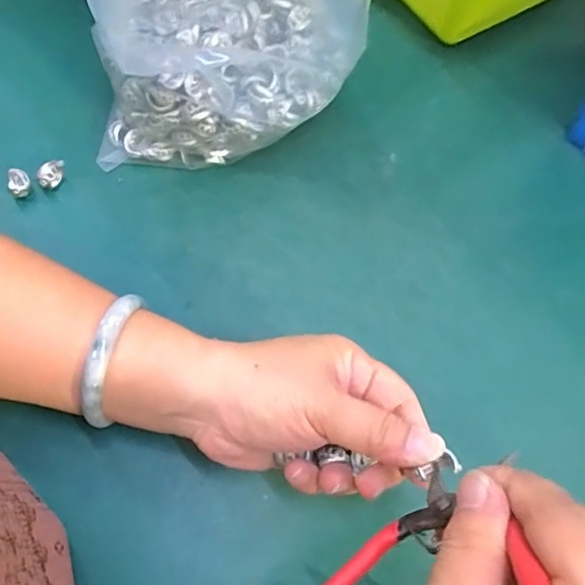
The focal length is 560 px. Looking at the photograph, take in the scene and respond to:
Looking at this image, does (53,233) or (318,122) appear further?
(318,122)

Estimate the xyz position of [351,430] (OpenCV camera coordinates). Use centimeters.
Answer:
(2.2, 6.0, 24.2)

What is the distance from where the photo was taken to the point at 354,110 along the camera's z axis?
41.8cm

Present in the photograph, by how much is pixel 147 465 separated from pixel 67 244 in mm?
146

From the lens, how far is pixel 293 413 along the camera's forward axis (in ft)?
0.776

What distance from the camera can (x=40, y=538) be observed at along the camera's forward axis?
218 millimetres

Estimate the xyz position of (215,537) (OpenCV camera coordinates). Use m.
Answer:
(-0.041, 0.129, 0.279)

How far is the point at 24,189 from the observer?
336 millimetres

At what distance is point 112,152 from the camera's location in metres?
0.362

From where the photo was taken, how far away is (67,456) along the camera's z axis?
0.280 meters

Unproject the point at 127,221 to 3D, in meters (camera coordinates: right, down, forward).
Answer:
(-0.106, -0.043, 0.347)

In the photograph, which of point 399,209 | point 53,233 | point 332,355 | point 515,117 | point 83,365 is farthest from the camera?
point 515,117

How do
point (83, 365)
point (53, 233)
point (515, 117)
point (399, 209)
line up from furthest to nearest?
1. point (515, 117)
2. point (399, 209)
3. point (53, 233)
4. point (83, 365)

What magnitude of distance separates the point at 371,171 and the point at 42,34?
9.79 inches

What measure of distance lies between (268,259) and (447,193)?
0.129 m

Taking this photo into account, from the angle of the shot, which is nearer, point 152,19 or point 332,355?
point 332,355

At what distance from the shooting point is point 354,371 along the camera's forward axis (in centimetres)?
26.9

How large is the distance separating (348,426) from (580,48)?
37.7cm

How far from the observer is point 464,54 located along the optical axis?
1.509 feet

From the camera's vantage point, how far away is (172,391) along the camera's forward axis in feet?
0.806

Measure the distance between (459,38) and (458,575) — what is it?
1.253 ft

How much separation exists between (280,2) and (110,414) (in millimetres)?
254
